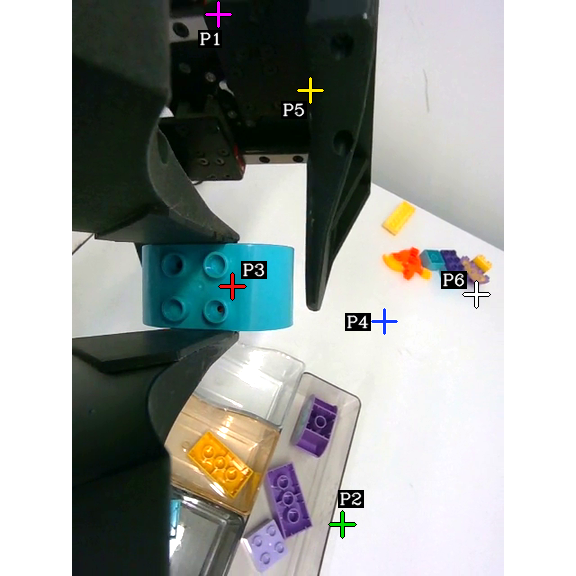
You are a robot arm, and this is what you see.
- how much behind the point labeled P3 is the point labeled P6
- 20.2 inches
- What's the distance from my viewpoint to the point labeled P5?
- 5.0 inches
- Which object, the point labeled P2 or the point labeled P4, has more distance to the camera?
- the point labeled P4
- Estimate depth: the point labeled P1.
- 4.9 inches
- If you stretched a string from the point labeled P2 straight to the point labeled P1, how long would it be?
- 17.4 inches
